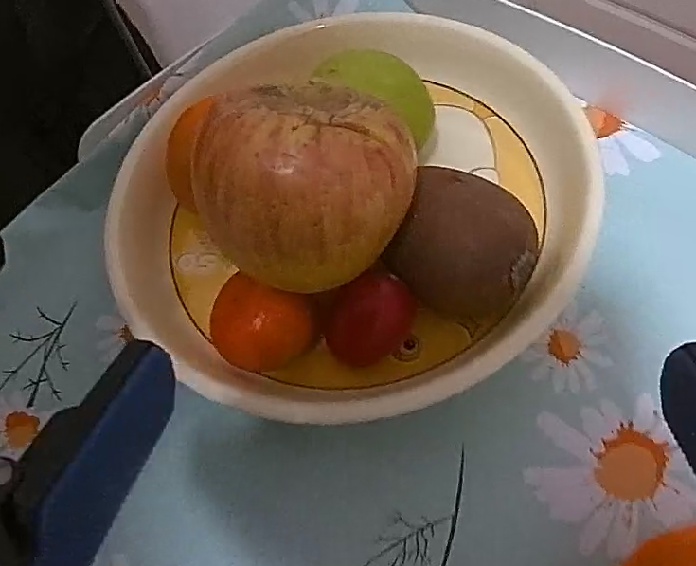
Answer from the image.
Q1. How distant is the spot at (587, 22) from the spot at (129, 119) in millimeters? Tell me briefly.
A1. roughly 1232 millimetres

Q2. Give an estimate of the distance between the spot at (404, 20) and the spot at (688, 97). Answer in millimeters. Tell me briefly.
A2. 139 millimetres

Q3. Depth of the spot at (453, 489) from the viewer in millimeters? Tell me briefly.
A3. Around 187 millimetres.

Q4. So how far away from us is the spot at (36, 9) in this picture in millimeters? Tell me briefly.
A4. 421 millimetres.

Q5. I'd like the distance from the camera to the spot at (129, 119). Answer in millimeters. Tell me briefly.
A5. I'd estimate 259 millimetres.

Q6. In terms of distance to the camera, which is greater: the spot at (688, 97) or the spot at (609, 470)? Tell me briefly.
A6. Probably the spot at (688, 97).

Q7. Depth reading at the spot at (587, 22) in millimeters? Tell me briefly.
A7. I'd say 1163 millimetres.

